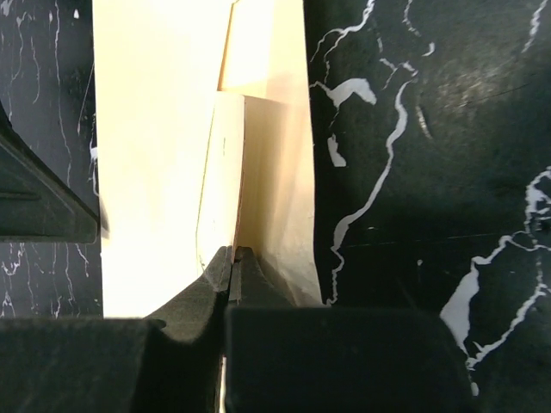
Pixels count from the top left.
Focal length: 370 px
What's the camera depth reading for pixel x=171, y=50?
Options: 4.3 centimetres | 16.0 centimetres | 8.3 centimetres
16.0 centimetres
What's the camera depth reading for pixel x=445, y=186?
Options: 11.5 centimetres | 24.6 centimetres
11.5 centimetres
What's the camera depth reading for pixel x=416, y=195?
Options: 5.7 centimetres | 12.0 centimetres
12.0 centimetres
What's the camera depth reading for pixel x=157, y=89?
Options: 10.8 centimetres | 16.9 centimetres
16.9 centimetres
